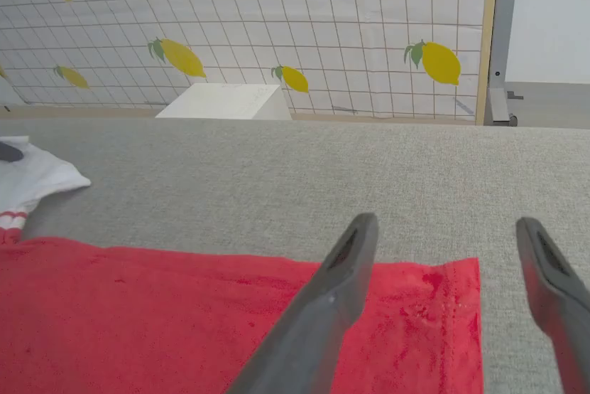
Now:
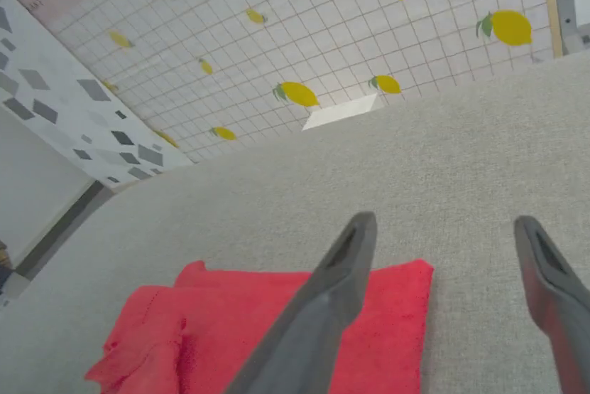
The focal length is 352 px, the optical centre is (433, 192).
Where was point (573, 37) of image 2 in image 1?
[499, 90]
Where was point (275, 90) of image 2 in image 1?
[152, 45]
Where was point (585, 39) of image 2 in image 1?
[509, 95]
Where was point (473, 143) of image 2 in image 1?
[335, 226]
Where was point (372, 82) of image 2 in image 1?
[276, 71]
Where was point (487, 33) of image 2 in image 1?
[415, 61]
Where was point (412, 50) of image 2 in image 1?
[330, 52]
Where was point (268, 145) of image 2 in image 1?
[71, 131]
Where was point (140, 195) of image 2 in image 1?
out of view
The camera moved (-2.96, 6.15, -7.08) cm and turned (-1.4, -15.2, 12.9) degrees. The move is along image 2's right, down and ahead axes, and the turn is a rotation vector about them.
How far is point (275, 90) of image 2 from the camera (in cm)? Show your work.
Match in image 1: (152, 45)
Lens distortion: too large to triangulate
Depth ≈ 99.1 cm
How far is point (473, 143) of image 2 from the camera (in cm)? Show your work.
Match in image 1: (335, 226)
Lens distortion: small
Without the rotation = (335, 226) rotated by (1.4, 15.2, -12.9) degrees = (439, 226)
Shift in y = 226 - 143 = 83 px
Pixels from centre = 226 - 192 = 34 px
Depth = (focal length · move down - pixels from centre · move ahead) / shift = (352 · 6.15 - 34 · (-7.08)) / 83 = (2164.8 - (-240.72)) / 83 = 2405.52 / 83 = 29.0 cm
